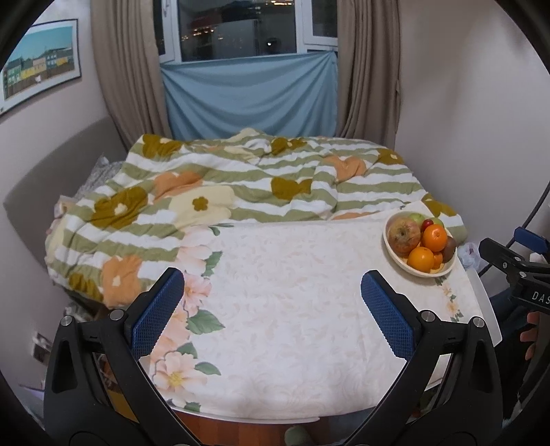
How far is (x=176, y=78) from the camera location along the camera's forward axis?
1.23 metres

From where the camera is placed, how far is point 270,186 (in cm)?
86.7

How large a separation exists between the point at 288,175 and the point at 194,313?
0.79 meters

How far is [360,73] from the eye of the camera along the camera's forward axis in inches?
43.43

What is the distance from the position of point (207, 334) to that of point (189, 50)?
67.04 inches

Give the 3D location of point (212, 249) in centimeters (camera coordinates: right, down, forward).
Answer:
(-13.2, 8.5, 44.0)

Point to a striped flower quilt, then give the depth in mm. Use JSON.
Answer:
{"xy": [241, 192], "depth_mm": 862}

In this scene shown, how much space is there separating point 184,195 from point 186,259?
1.620ft

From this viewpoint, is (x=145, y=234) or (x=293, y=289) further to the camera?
(x=145, y=234)

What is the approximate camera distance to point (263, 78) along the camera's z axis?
1.31 metres

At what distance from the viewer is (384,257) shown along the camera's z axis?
0.40 m

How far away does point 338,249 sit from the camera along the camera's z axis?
0.42m

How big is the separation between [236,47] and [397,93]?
1172 millimetres

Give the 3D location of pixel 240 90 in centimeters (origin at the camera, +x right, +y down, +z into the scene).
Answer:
(-24.2, -87.5, 136.2)

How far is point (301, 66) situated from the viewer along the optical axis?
4.121 feet

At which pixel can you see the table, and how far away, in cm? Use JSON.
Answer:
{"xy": [275, 343], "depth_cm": 28.5}

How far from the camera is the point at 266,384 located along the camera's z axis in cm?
23.1

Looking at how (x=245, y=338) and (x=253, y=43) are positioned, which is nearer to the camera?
(x=245, y=338)

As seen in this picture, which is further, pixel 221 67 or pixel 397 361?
pixel 221 67
